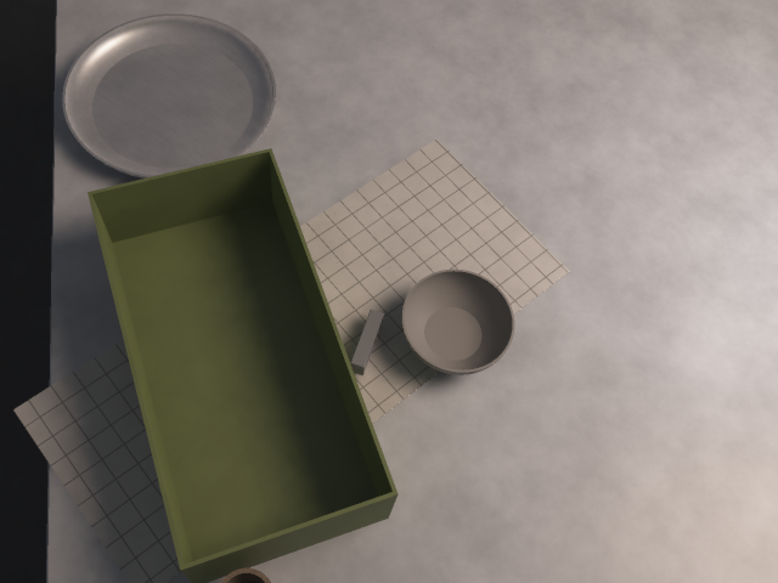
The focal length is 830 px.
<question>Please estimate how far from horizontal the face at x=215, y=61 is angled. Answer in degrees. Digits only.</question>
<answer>0</answer>
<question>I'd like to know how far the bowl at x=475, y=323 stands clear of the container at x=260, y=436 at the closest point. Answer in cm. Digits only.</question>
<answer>7.4</answer>
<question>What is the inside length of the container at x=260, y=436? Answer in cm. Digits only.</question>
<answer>38.0</answer>
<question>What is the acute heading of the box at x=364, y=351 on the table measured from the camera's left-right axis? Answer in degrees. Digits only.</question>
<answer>72</answer>
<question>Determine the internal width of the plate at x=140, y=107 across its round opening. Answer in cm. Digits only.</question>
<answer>24.4</answer>
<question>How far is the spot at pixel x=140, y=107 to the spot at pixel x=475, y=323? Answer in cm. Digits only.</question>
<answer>48.4</answer>
